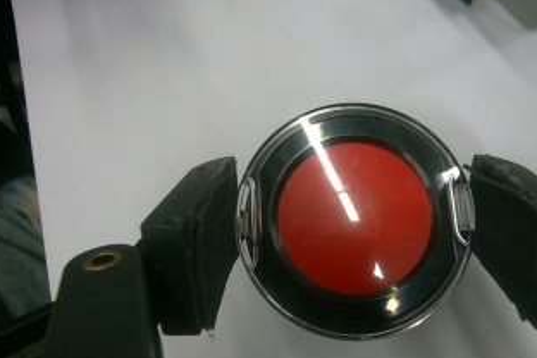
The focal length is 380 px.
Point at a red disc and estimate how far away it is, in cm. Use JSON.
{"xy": [353, 221], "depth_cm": 8.4}
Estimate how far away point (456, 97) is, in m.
0.140
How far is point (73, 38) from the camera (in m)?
0.212
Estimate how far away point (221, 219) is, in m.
0.083
